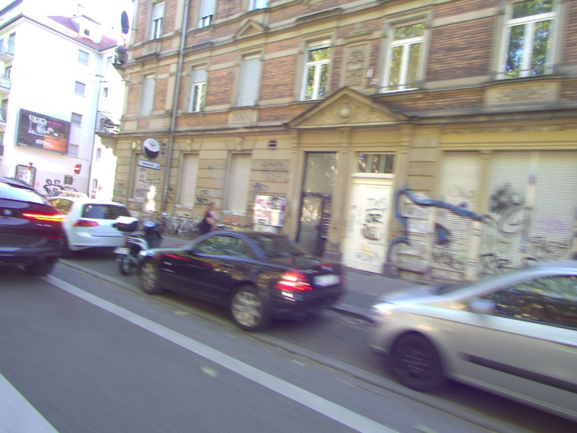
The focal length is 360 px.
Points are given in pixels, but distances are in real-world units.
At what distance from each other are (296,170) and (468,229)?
5878mm

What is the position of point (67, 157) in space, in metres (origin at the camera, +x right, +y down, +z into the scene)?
(-19.76, -5.04, 32.95)

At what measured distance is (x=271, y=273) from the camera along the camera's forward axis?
478 cm

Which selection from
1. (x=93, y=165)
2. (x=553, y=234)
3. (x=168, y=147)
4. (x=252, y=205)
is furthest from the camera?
(x=93, y=165)

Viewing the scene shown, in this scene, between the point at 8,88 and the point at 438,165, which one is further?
the point at 8,88

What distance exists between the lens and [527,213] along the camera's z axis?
8.56 metres

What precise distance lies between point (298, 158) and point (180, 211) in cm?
669

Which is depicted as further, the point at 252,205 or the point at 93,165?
the point at 93,165

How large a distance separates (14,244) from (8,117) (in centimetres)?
3261

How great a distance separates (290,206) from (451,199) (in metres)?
5.29

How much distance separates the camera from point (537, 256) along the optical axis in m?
8.37

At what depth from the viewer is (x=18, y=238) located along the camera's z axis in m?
5.66

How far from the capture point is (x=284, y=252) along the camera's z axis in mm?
5598

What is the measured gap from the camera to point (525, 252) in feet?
28.0

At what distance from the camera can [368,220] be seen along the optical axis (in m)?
11.1

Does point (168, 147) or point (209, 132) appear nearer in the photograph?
point (209, 132)

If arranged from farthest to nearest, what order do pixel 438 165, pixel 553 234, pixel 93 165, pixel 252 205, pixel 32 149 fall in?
pixel 93 165
pixel 32 149
pixel 252 205
pixel 438 165
pixel 553 234

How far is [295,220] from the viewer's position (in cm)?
1254

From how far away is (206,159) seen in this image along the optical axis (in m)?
15.5

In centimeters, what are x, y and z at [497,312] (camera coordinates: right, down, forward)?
(204, 90, 337)

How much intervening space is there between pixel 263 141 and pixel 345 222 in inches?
181

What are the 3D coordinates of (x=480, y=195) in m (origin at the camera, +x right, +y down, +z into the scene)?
(5.02, -0.54, 9.08)

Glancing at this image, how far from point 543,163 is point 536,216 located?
125cm
